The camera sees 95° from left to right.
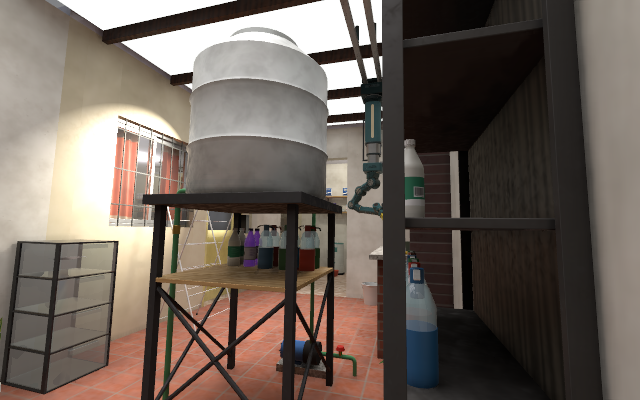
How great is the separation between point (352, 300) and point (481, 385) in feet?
11.627

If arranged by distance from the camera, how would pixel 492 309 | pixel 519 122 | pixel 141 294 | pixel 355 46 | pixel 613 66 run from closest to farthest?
1. pixel 613 66
2. pixel 519 122
3. pixel 492 309
4. pixel 355 46
5. pixel 141 294

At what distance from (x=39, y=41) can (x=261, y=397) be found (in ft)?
9.190

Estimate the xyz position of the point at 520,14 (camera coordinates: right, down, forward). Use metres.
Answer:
(0.551, -0.509, 0.805)

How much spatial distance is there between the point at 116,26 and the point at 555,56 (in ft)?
10.070

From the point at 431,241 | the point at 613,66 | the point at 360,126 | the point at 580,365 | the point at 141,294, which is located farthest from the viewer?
the point at 360,126

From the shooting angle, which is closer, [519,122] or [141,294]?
[519,122]

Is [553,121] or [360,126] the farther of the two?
[360,126]

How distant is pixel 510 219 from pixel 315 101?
1224mm

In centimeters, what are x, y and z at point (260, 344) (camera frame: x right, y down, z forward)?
(-50.9, 123.7, 250.9)

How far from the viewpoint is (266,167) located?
137.9 centimetres

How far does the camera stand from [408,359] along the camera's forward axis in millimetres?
714

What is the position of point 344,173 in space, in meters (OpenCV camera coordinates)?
(0.588, -0.636, 7.031)

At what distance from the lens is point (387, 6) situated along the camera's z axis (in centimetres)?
65.6

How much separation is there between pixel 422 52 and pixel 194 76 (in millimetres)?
1322

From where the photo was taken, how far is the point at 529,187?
0.760 m

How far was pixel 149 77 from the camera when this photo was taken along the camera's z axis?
293.0 centimetres

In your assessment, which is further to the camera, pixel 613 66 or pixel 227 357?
pixel 227 357

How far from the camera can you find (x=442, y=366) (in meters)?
0.811

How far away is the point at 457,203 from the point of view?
5.944ft

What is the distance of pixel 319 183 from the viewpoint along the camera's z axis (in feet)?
5.199

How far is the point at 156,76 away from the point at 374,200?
309.4cm

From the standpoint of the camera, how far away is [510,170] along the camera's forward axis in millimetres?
894
